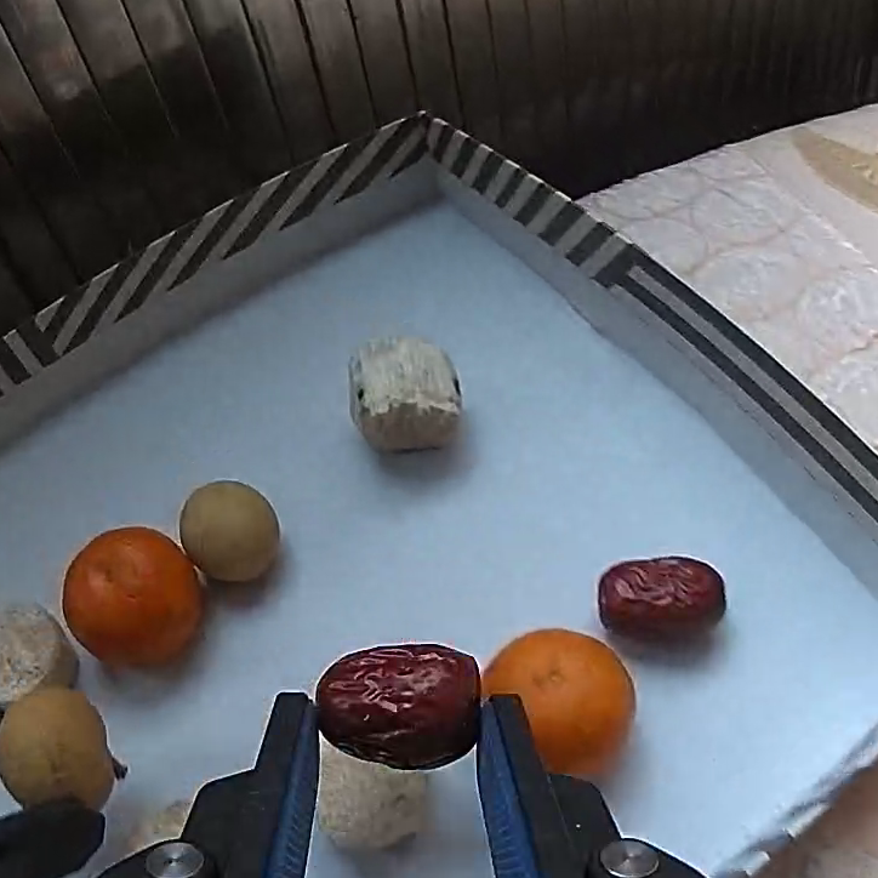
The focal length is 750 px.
(1) Once the picture is given a quarter turn to the right, is the orange @ (575, 688) positioned lower or higher than the red date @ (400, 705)?
Solution: lower
(2) Which direction word would guide someone correctly about where the orange @ (575, 688) is relative to the red date, left or right?
Solution: right
